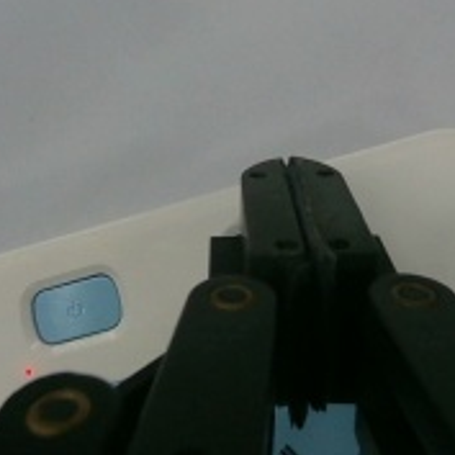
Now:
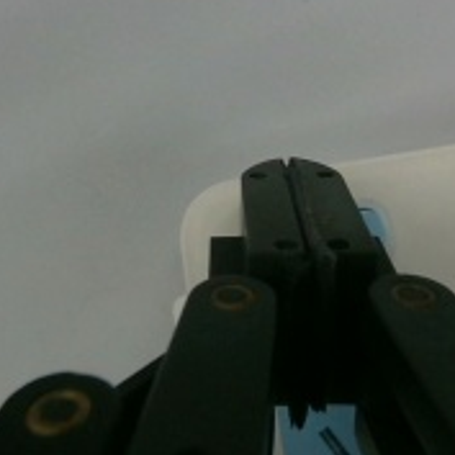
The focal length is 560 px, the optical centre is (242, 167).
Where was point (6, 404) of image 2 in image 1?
on the gripper
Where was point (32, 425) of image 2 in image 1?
on the gripper
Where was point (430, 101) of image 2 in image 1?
[49, 199]
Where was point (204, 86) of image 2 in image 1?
out of view
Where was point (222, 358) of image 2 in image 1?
on the gripper
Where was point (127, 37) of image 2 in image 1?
out of view
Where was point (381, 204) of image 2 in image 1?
out of view
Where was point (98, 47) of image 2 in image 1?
out of view
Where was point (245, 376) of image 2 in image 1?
on the gripper
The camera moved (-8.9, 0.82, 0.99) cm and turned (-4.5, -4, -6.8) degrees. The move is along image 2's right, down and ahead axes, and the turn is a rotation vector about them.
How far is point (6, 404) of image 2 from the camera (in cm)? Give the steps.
In image 1: it moves with the camera, so can't triangulate
Depth by eye: about 5.7 cm
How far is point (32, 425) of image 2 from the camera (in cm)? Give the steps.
In image 1: it moves with the camera, so can't triangulate
Depth by eye: about 5.4 cm
